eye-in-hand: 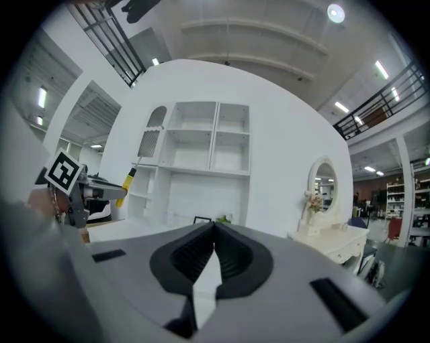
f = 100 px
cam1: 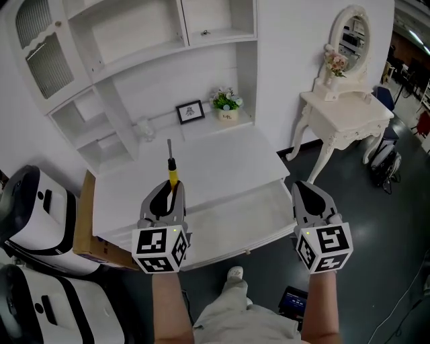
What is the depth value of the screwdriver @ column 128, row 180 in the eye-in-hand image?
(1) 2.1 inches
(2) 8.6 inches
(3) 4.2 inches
(2)
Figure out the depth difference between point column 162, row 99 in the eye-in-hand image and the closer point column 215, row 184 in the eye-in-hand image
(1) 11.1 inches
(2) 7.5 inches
(2)
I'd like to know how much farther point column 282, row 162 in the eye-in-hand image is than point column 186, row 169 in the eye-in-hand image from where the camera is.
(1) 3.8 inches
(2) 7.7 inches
(2)
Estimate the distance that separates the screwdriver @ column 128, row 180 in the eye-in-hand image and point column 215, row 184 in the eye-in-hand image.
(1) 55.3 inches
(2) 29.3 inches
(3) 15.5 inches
(2)
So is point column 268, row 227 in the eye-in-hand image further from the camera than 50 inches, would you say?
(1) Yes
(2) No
(2)
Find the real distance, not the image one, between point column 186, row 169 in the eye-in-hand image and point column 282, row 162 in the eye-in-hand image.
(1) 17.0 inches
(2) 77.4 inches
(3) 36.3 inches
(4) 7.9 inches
(3)
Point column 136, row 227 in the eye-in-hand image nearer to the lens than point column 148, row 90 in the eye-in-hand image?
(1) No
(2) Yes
(2)
